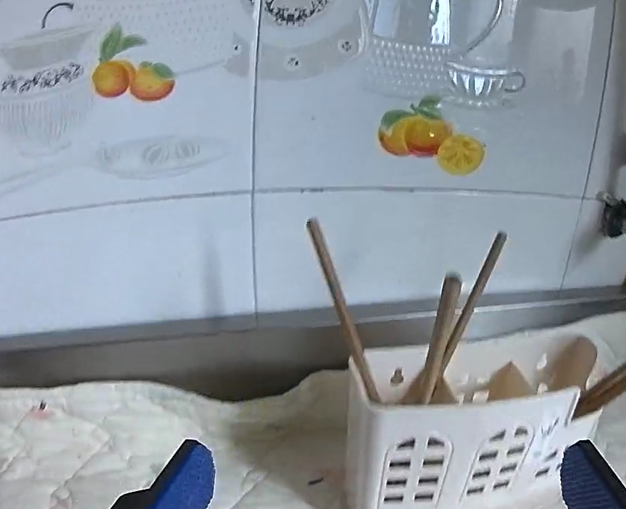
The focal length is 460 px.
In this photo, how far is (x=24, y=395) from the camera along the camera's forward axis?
0.346 m

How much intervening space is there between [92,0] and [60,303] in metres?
0.252

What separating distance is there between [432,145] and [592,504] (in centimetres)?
33.6

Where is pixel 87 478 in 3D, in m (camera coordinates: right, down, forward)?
(-0.213, 0.190, 0.346)

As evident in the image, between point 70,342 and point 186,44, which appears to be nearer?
point 186,44

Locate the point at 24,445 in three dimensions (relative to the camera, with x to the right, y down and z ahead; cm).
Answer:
(-28.9, 16.7, 35.4)

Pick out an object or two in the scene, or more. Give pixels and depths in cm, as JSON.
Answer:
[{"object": "wall tiles", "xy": [308, 82], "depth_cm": 33.9}]

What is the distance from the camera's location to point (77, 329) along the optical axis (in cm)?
37.6

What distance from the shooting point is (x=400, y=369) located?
0.309 m

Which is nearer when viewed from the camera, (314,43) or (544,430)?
(544,430)

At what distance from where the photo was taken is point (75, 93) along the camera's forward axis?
30.5cm

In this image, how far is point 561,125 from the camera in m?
0.387

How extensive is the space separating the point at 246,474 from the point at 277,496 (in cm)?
3.7

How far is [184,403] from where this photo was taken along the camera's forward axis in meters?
0.374

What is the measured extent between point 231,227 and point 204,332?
9.0cm

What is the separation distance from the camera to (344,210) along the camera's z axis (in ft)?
1.266

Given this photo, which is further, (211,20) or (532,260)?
(532,260)

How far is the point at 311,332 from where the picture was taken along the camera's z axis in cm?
39.6
